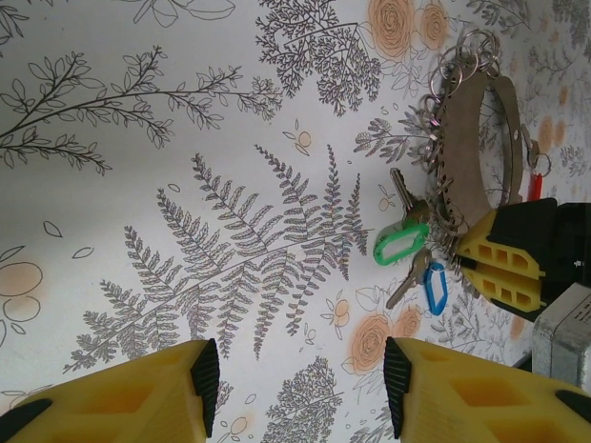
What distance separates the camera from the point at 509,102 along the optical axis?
0.991 feet

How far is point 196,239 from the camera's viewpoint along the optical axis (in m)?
0.15

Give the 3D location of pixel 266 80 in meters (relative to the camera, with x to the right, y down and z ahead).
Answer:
(-0.013, -0.061, 0.161)

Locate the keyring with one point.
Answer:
(473, 133)

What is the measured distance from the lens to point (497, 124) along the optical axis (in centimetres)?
30.2

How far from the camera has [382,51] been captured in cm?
20.3

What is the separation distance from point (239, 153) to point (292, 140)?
0.03m

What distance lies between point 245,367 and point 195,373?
4.33 inches

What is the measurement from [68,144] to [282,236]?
0.10m

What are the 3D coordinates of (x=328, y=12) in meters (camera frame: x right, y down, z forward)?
(0.016, -0.100, 0.176)

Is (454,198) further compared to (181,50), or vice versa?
(454,198)

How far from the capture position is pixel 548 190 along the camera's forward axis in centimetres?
40.2

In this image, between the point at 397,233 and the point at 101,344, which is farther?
the point at 397,233

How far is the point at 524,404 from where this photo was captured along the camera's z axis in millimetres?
61

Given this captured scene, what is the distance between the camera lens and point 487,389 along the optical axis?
0.07 metres

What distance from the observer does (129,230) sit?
0.443ft

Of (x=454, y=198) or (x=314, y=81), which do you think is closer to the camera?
(x=314, y=81)

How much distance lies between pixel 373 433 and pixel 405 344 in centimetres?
21.5
